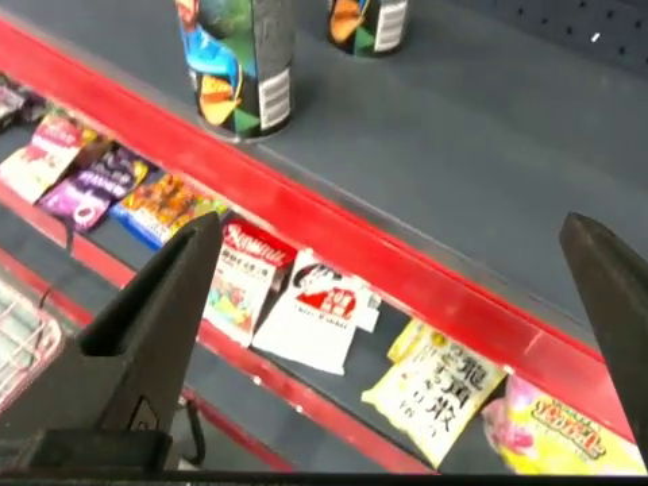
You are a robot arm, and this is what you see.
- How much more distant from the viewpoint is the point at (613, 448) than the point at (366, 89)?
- Something like 10.8 cm.
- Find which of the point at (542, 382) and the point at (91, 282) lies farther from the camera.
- The point at (91, 282) is further away.
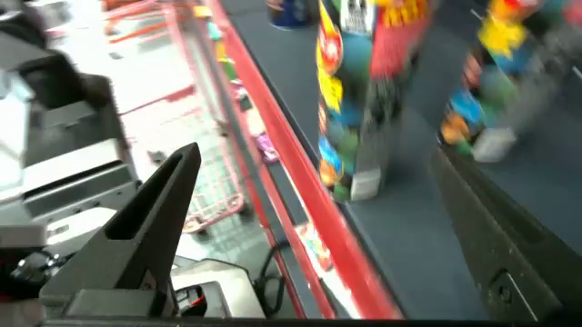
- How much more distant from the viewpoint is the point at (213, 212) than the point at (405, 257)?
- Something like 107.3 cm.
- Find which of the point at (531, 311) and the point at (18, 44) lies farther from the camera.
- The point at (18, 44) is further away.
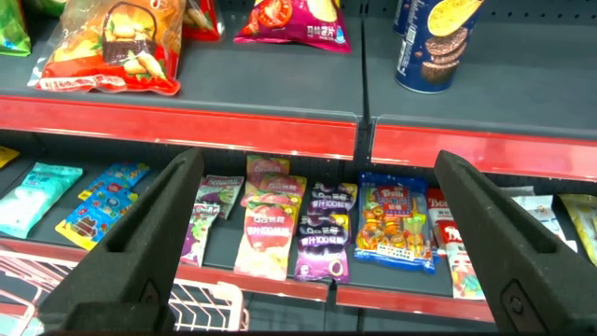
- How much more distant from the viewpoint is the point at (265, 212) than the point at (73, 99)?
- Something like 31.7 cm.
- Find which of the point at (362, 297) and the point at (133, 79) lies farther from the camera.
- The point at (362, 297) is further away.
